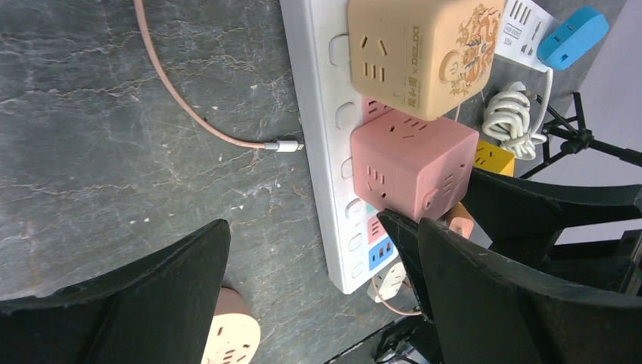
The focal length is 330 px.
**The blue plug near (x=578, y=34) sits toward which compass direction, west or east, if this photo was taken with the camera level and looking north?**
east

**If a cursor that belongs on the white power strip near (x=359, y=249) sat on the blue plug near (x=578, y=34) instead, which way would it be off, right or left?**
right

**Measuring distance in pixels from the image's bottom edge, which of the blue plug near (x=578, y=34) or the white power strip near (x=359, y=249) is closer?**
the white power strip

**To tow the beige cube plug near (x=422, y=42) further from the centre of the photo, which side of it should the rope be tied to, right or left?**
right

